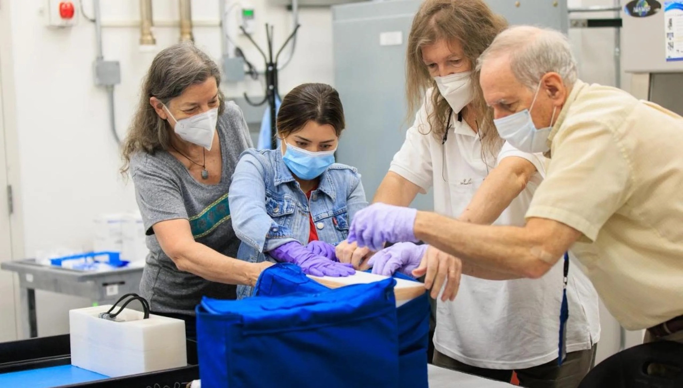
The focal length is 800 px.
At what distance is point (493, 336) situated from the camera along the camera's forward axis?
5.79 ft

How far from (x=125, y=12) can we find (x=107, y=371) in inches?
97.0

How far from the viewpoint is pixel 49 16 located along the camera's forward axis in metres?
3.50

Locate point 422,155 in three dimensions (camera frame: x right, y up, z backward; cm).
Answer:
(19, 9, -187)

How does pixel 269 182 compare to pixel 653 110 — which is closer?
pixel 653 110

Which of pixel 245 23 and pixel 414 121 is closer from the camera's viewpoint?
pixel 414 121

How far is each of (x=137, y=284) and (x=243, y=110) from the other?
3.83 feet

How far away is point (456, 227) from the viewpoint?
4.24ft

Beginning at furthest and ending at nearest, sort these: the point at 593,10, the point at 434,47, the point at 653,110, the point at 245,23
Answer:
the point at 245,23
the point at 593,10
the point at 434,47
the point at 653,110

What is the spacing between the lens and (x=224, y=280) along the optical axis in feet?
5.54

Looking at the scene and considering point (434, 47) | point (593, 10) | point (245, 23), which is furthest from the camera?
point (245, 23)

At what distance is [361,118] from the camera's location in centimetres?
366

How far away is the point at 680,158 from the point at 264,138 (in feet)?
8.50

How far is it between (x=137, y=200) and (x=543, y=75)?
0.98 metres

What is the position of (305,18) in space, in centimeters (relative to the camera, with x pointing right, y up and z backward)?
(-18, 90, -413)

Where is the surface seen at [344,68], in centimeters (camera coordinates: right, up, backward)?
(1, 58, -370)

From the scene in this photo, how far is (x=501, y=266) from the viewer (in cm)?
128

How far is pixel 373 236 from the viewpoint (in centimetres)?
133

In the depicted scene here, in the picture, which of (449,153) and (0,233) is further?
(0,233)

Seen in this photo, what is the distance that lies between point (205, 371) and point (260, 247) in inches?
17.0

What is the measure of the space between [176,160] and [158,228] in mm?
190

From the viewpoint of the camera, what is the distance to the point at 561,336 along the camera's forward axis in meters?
1.63

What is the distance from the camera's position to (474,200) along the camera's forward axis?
5.20 feet
